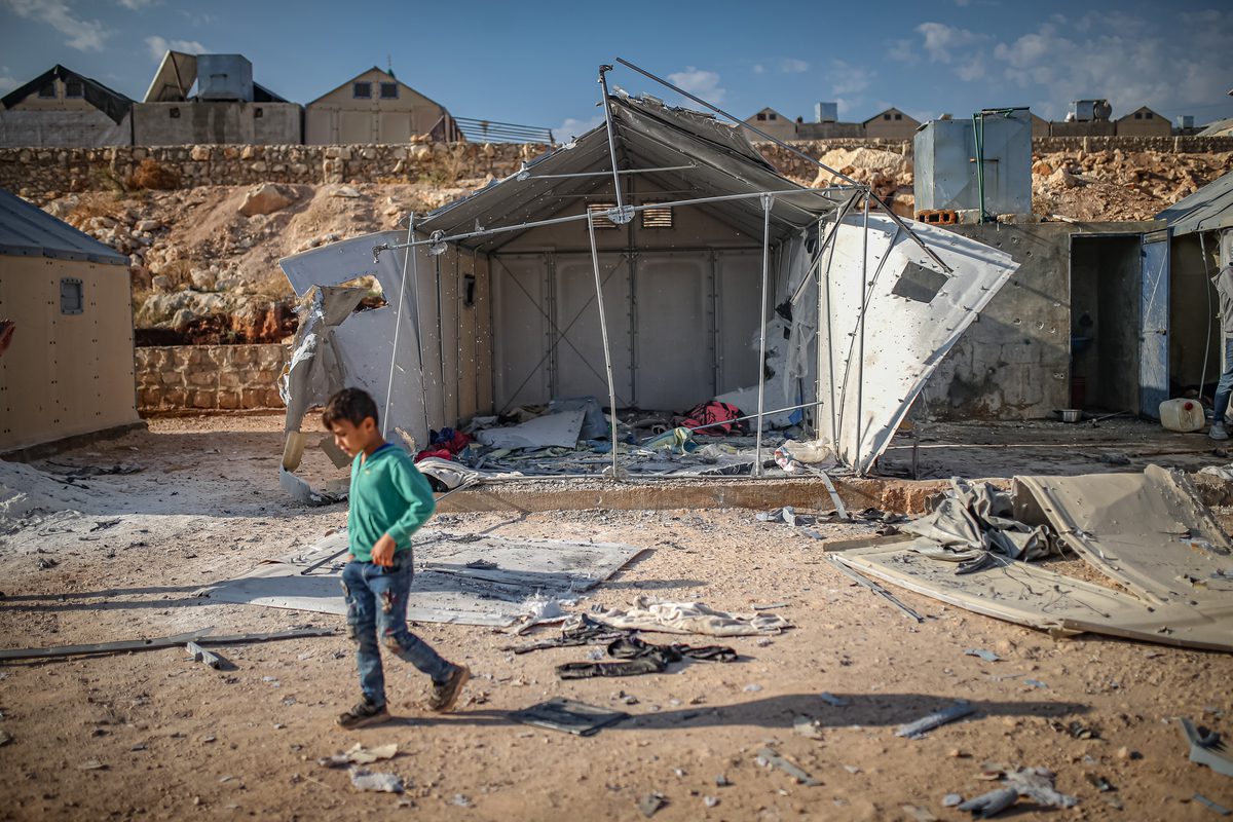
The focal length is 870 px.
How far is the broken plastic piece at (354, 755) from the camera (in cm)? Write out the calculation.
Opposite edges: (319, 759), (399, 750)
True span ~ 29.0 cm
Span in pixels = sqrt((399 - 319)**2 + (759 - 750)**2) = 81 px
Distance from the camera = focal length * true span / span in pixels = 870 * 29.0 / 81 = 311.5 cm
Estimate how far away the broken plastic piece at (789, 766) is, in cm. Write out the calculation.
Opposite edges: (759, 752), (818, 785)
True span ~ 23.6 cm
Span in pixels = sqrt((818 - 759)**2 + (785 - 752)**2) = 68 px
Distance from the camera = focal length * true span / span in pixels = 870 * 23.6 / 68 = 301.9 cm
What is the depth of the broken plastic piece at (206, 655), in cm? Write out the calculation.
Opposite edges: (186, 645), (222, 666)
True span ~ 20.4 cm
Span in pixels = sqrt((222 - 186)**2 + (666 - 645)**2) = 42 px
Distance from the camera = focal length * true span / span in pixels = 870 * 20.4 / 42 = 422.6 cm
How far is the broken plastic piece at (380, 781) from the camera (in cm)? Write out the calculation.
Opposite edges: (350, 779), (403, 785)
True span ~ 18.6 cm
Span in pixels = sqrt((403 - 350)**2 + (785 - 779)**2) = 53 px
Distance from the camera = focal length * true span / span in pixels = 870 * 18.6 / 53 = 305.3 cm
